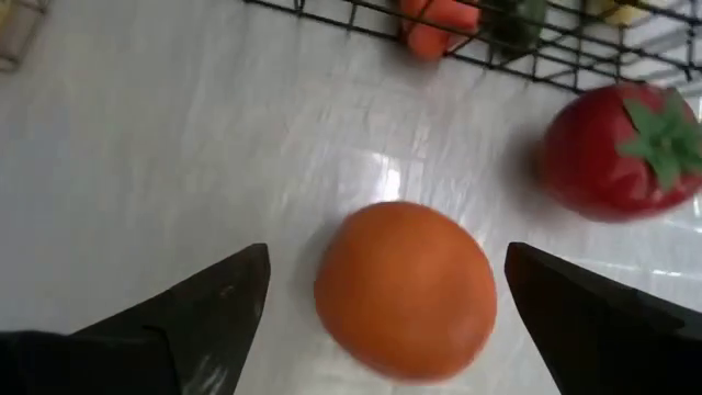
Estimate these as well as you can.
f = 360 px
**How far back from the lens is pixel <480, 312> in meters? Just the number.**
0.136

**Give me the range from the camera to pixel <538, 85>. Measure in meters. Just the number.**
0.226

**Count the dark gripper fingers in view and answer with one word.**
Two

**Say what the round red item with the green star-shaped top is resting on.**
a pale, shiny surface

**What's the range from the camera to pixel <584, 81> in meters? Just the number.**
0.232

**depth check: the orange fruit near <406, 288> vs pixel <201, 351>, which is farther**
orange fruit near <406, 288>

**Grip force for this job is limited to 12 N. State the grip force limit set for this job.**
12 N

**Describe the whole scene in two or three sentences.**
A round orange item sits on a pale, shiny surface between two dark gripper fingers. To its right is a red tomato-like item with a green top. A black wire basket holding colourful items runs along the top edge.

